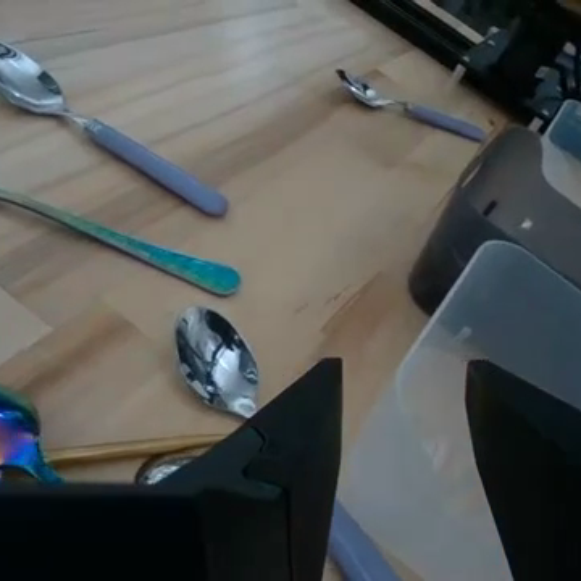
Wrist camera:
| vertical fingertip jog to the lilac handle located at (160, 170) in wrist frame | up: 20 millimeters |
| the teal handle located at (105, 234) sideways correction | left: 143 millimeters |
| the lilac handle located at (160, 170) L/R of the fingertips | left |
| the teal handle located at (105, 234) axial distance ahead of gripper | 165 millimeters |
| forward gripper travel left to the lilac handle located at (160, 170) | 215 millimeters |
